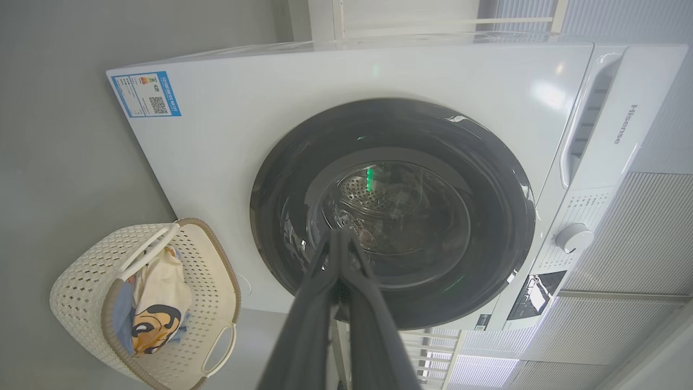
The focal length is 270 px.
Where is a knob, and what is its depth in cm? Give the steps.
Position in the image: (574, 239)
Endpoints: (562, 250), (586, 226)
Apparent size = sqrt((586 - 562)**2 + (250 - 226)**2) = 34 px
True size ~ 5.0 cm
Depth = focal length * true size / apparent size = 270 * 5.0 / 34 = 39.7 cm
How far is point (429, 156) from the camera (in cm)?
38.3
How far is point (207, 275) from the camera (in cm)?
53.6
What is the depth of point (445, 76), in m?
0.328
